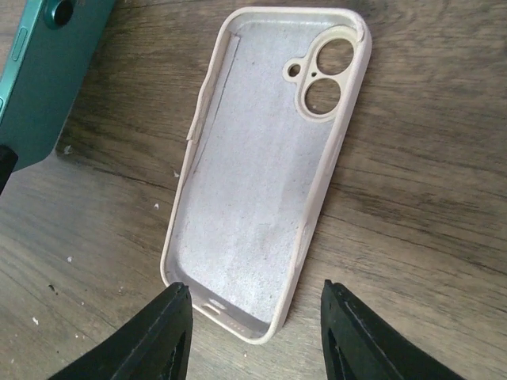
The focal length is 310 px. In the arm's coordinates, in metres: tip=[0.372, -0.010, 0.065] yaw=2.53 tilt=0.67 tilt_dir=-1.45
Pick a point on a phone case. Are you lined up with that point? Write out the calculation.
Phone case: pixel (261, 154)
Going straight down, the gripper lands at: (310, 270)
Gap right in the picture ≈ -0.023 m
Gap up in the picture ≈ 0.054 m
Picture right, in the arm's axes = (cos(yaw), sin(yaw)) = (cos(2.53), sin(2.53)) = (-0.819, 0.574)
Picture up, in the arm's axes = (-sin(yaw), cos(yaw)) = (-0.574, -0.819)
Move = gap right × picture right + gap up × picture up = -0.023 × (-0.819, 0.574) + 0.054 × (-0.574, -0.819) = (-0.012, -0.057) m
New position = tip + move = (0.372, -0.010) + (-0.012, -0.057) = (0.360, -0.067) m
Distance to move = √((-0.012)² + (-0.057)²) = 0.058 m
Lined up (within 0.02 m)? 0.058 ≥ 0.02, so no
